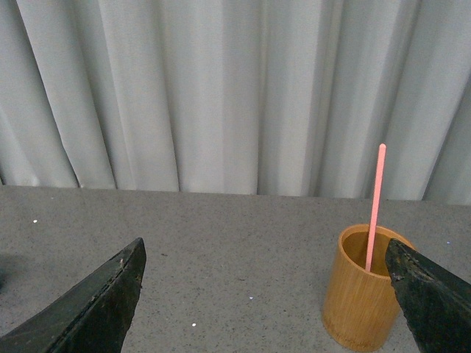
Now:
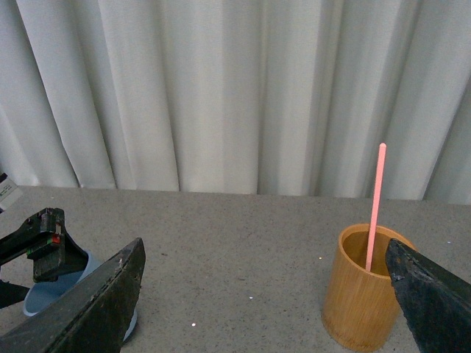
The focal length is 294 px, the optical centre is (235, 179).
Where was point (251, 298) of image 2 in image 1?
[251, 298]
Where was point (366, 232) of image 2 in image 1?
[366, 232]
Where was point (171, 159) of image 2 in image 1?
[171, 160]
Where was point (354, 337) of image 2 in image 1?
[354, 337]
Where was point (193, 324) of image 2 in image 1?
[194, 324]
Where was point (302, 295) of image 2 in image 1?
[302, 295]
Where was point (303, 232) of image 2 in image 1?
[303, 233]
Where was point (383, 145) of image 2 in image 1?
[383, 145]
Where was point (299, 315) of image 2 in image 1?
[299, 316]
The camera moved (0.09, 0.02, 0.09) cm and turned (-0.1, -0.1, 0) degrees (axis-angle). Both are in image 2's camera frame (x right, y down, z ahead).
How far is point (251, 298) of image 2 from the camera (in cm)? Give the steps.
Match in image 1: (251, 298)
Lens distortion: small
Corrected for the turn = (251, 298) rotated by (0.1, 0.1, 0) degrees = (252, 297)
Shift in x = 252 - 251 = 1 px, too small to triangulate
Estimated depth ~ 41.0 cm
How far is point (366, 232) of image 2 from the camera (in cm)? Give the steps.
Match in image 1: (366, 232)
Lens distortion: small
Corrected for the turn = (366, 232) rotated by (0.1, 0.1, 0) degrees = (367, 232)
Shift in x = 367 - 366 = 1 px, too small to triangulate
Estimated depth ~ 34.4 cm
